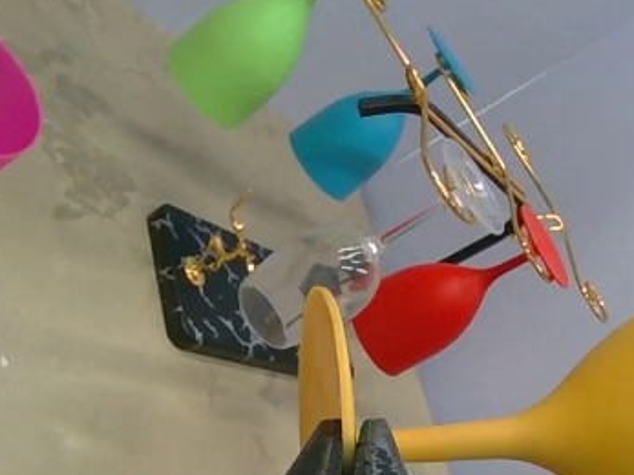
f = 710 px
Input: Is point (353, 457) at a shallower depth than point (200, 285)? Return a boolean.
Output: true
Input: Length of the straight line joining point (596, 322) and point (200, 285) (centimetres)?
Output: about 53.6 centimetres
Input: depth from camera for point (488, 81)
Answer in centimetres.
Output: about 108.3 centimetres
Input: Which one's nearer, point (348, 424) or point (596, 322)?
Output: point (348, 424)
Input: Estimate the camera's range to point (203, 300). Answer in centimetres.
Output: about 63.6 centimetres
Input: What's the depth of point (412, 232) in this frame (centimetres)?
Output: about 111.8 centimetres
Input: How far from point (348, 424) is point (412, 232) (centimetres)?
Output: about 99.9 centimetres
